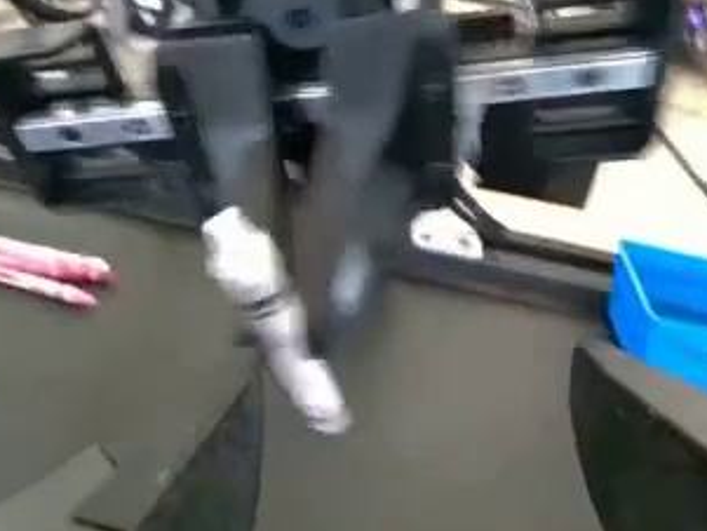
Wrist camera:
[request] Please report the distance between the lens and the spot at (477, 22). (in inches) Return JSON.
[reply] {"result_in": 7.9}
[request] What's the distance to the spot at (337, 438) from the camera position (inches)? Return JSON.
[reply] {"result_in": 15.3}
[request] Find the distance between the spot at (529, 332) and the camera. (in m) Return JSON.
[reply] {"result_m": 0.521}
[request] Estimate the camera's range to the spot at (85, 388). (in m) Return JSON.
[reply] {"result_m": 0.386}
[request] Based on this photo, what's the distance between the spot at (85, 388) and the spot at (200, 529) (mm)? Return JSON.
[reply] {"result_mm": 332}
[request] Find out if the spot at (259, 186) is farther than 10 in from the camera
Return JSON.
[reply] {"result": false}
